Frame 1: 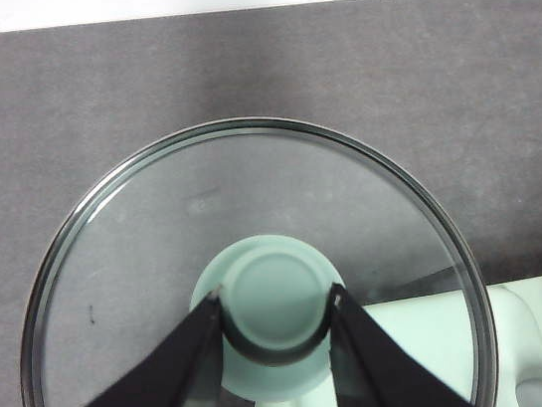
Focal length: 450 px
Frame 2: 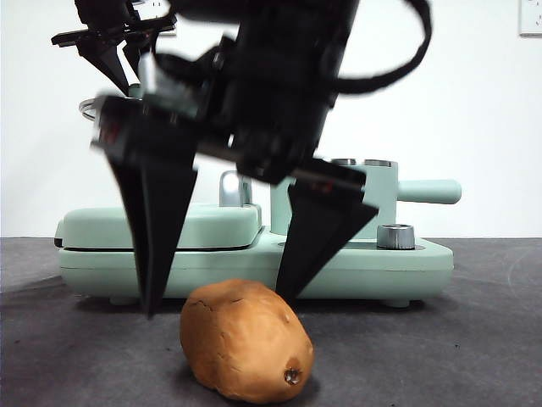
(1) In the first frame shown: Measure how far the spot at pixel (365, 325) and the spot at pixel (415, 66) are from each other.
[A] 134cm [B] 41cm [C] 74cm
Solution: [B] 41cm
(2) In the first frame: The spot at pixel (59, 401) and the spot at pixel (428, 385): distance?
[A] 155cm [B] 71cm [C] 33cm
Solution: [C] 33cm
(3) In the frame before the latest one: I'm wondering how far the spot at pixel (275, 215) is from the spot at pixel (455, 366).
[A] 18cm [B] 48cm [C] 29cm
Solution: [A] 18cm
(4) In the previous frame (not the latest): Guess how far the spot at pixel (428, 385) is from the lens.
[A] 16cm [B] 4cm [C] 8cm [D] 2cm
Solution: [C] 8cm
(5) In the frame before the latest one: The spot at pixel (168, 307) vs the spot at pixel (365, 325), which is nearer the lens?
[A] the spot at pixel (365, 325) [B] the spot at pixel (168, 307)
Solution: [A] the spot at pixel (365, 325)
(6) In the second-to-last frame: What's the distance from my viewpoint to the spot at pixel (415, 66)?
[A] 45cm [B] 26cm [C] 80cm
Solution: [A] 45cm
